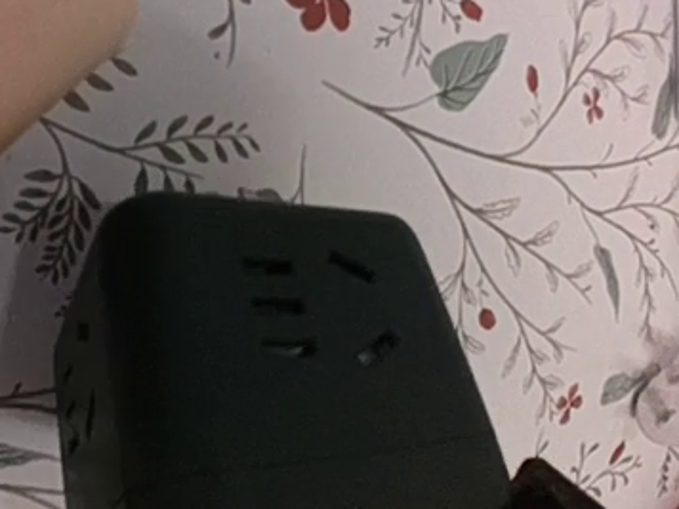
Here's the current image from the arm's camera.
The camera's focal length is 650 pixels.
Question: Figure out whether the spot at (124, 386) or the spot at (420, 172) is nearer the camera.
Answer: Measured from the camera, the closer of the spot at (420, 172) and the spot at (124, 386) is the spot at (124, 386).

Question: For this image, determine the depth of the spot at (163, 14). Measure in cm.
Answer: The spot at (163, 14) appears at a camera distance of 12.3 cm.

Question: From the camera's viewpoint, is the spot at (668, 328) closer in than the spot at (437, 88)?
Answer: Nope.

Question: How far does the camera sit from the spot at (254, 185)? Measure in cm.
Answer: The image puts the spot at (254, 185) at a depth of 14.1 cm.

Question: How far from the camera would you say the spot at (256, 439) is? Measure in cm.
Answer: The image puts the spot at (256, 439) at a depth of 7.5 cm.

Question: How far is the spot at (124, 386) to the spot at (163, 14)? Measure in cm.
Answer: distance from the spot at (124, 386) to the spot at (163, 14) is roughly 8.1 cm

